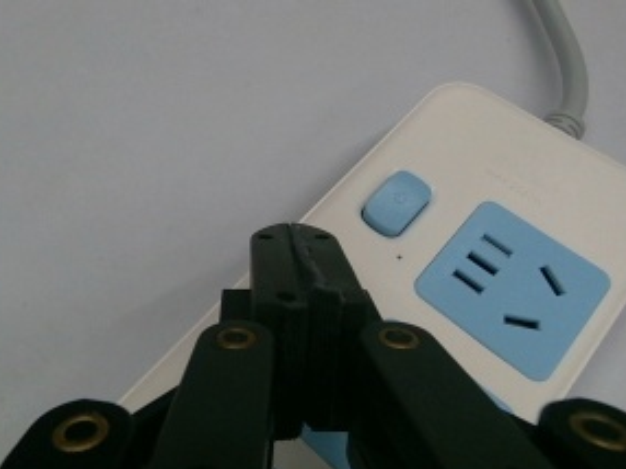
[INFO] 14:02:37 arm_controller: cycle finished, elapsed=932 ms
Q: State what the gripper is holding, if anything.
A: The gripper's jaws are closed and don't appear to be holding anything.
Q: Teleop here, how wide is the blue button seen at [397, 202] so I can set the jaws?
A: 12 mm.
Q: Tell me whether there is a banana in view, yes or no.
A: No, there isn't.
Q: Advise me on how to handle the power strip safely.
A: Lift it by its plastic body rather than pulling the cord, and keep metal tips out of the slots.
Q: How far would I have to move to get from the blue button seen at [397, 202] to the socket seen at [515, 288] in a straight line?
A: 34 mm.
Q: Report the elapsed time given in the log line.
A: 932 ms
